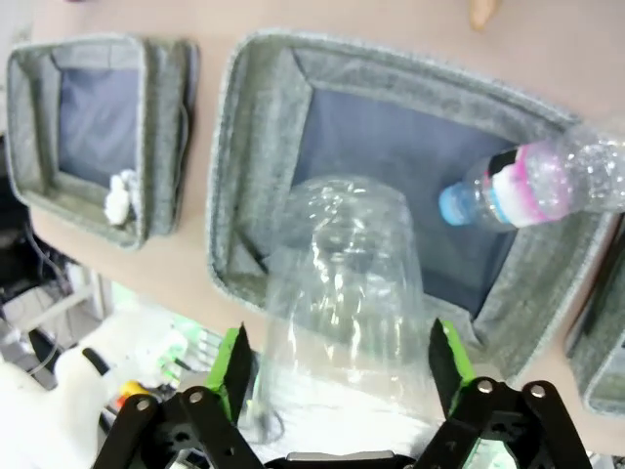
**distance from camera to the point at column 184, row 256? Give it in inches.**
About 16.3in

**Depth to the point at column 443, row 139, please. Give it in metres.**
About 0.268m

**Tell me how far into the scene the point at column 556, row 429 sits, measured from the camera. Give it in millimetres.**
About 73mm

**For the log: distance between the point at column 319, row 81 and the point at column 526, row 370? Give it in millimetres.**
About 287mm

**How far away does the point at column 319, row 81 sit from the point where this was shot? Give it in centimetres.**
About 28.2cm

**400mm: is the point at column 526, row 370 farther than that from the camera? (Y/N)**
N

